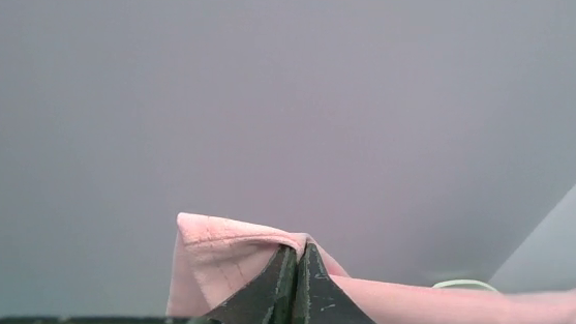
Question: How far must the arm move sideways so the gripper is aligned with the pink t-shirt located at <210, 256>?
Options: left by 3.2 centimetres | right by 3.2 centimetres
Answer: left by 3.2 centimetres

